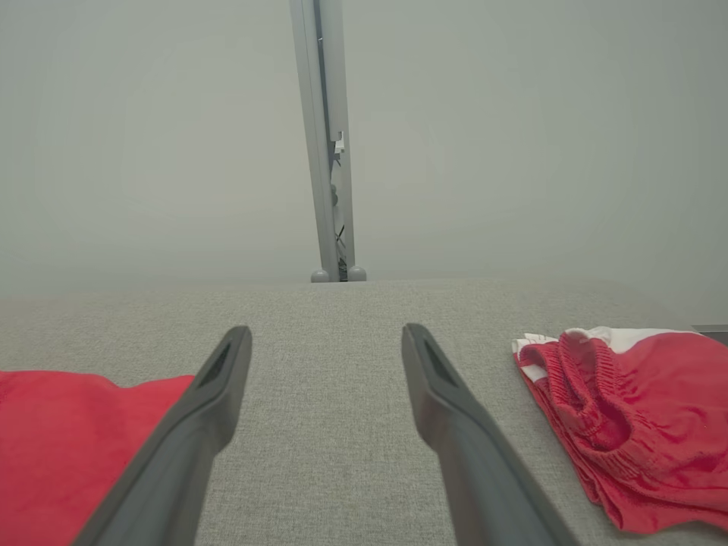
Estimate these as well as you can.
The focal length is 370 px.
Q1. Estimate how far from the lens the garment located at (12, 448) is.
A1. 20.0 cm

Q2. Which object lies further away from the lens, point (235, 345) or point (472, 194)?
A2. point (472, 194)

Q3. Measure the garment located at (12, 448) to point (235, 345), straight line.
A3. 24.0 cm

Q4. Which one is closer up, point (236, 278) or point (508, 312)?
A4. point (508, 312)

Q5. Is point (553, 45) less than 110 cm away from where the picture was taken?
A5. yes

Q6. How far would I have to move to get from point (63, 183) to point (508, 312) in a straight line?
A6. 81.4 cm

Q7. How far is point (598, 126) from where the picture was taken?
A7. 66.5 cm

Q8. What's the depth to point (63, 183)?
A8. 67.2 cm

